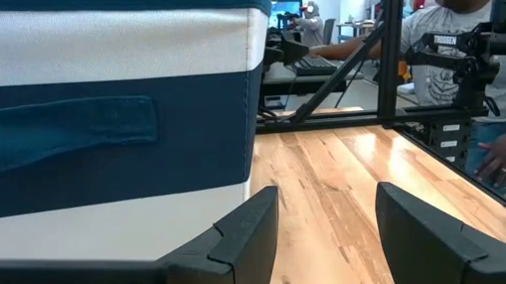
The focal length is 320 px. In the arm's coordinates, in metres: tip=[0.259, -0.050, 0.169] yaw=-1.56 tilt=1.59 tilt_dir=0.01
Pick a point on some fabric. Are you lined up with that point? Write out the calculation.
Fabric: pixel (30, 132)
Where the gripper would land if lowered straight down: below the picture
Gap right in the picture ~ -0.130 m
Gap up in the picture ~ 0.038 m
Picture right, in the arm's axes = (cos(yaw), sin(yaw)) = (cos(-1.56), sin(-1.56)) = (0.011, -1.000)
Picture up, in the arm's axes = (-sin(yaw), cos(yaw)) = (1.000, 0.011)
Move = gap right * picture right + gap up * picture up = -0.130 * (0.011, -1.000) + 0.038 * (1.000, 0.011) = (0.037, 0.130) m
Goal = tip + move = (0.259, -0.050) + (0.037, 0.130) = (0.296, 0.080) m
Length of the move = sqrt(0.037**2 + 0.130**2) = 0.135 m
Lined up (within 0.02 m)? 0.135 >= 0.02, so no
